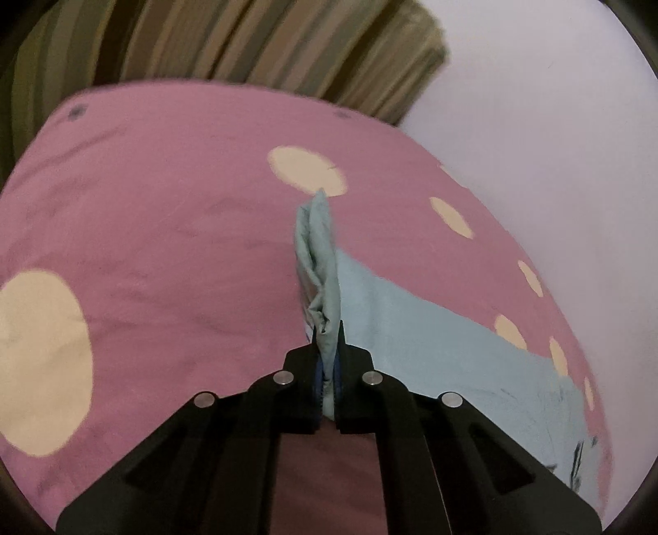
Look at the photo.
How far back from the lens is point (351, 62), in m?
0.529

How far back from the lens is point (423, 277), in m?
0.267

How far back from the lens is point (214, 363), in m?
0.119

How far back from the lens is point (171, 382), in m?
0.101

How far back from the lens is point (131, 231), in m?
0.137

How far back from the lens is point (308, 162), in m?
0.308

